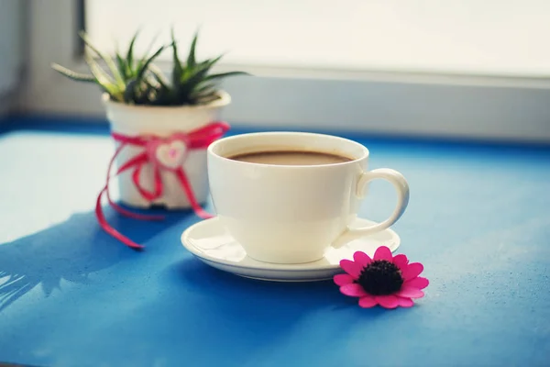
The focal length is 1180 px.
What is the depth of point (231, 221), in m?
0.783
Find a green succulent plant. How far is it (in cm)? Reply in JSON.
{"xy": [150, 77], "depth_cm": 98.5}
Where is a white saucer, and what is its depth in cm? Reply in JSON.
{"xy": [247, 267], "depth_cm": 76.8}
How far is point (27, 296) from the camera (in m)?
0.753
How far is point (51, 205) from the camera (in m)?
0.940
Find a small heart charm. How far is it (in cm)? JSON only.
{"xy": [169, 151], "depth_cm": 92.0}
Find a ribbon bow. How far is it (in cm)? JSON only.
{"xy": [159, 161], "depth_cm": 92.3}
